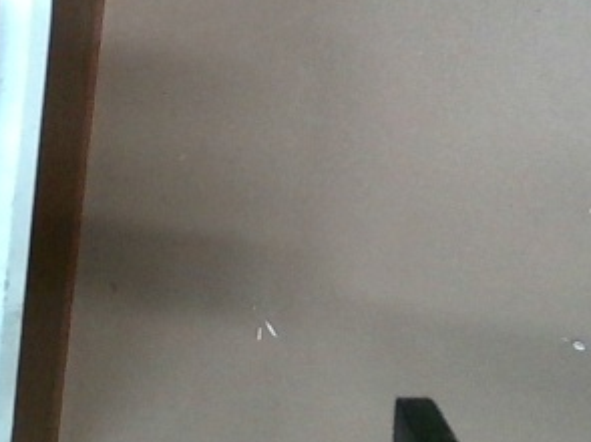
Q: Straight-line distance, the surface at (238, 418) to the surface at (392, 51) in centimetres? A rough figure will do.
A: They're about 17cm apart.
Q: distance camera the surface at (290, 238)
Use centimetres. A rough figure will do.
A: It's roughly 32cm from the lens.
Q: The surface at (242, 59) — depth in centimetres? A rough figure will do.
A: Close to 30cm.
